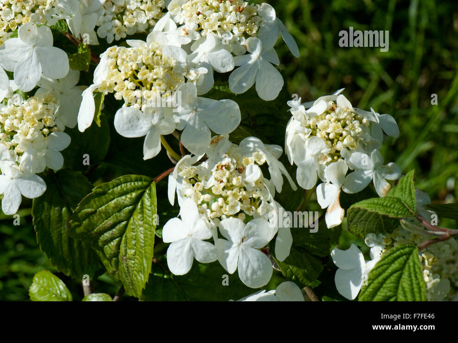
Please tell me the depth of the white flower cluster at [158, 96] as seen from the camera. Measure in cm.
Roughly 42.8 centimetres from the viewpoint.
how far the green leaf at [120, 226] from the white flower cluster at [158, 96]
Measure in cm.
Estimated: 8.5 centimetres.
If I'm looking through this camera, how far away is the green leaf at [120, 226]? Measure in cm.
Depth: 47.5 centimetres.
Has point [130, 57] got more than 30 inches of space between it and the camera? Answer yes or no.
no
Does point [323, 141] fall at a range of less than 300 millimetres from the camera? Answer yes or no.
no
